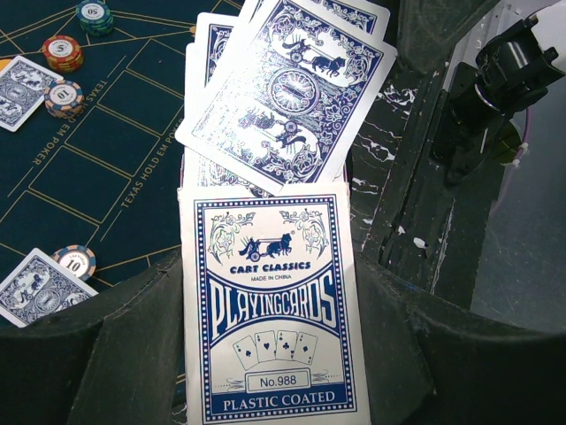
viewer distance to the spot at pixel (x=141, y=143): 16 in
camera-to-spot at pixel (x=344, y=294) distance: 5 in
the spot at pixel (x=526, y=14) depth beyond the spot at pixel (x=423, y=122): 5 in
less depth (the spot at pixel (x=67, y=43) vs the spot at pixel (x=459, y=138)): the spot at pixel (x=67, y=43)
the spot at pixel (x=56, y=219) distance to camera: 14 in
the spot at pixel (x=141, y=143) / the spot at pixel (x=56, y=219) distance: 5 in
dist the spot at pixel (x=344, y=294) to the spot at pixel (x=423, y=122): 18 in
